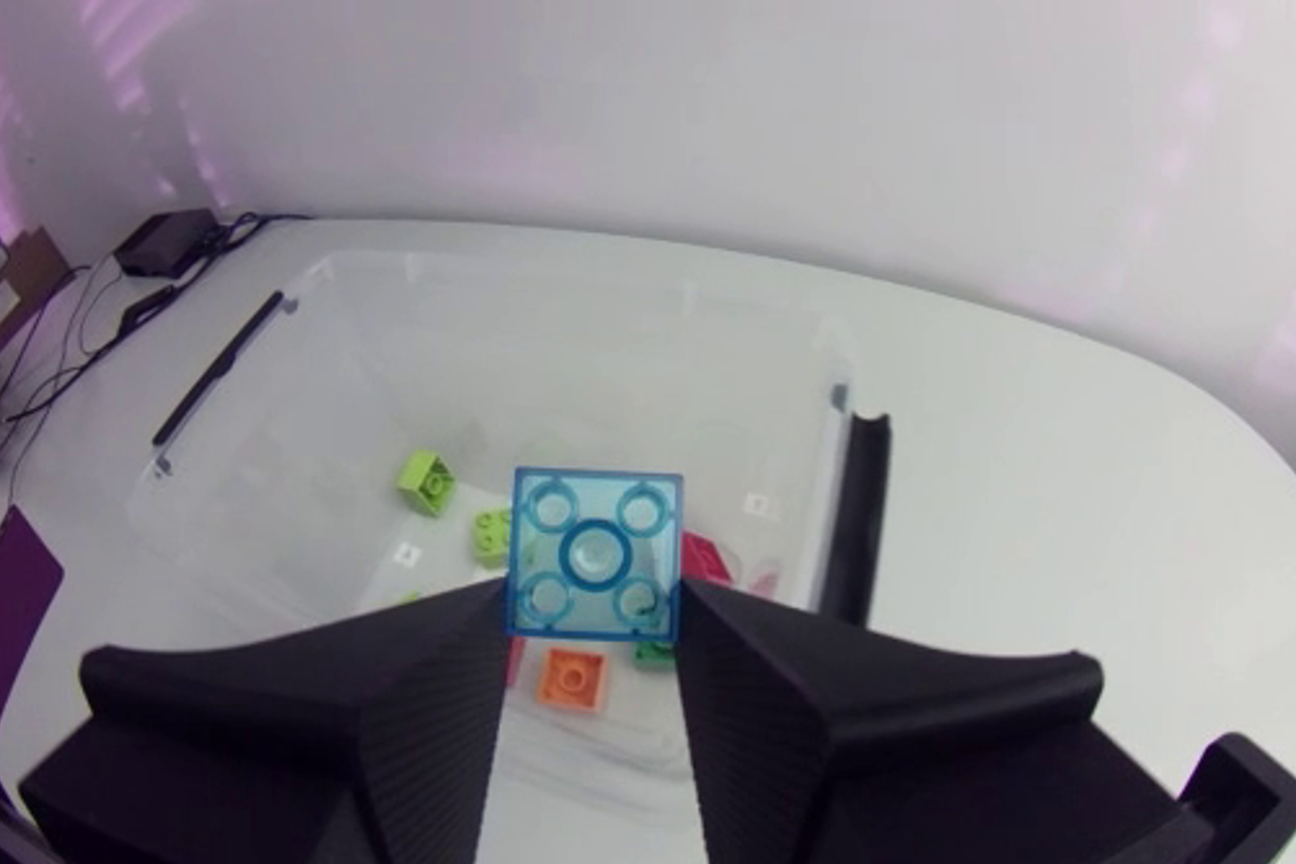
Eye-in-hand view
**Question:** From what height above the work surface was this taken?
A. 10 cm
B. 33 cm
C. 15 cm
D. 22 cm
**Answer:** B.

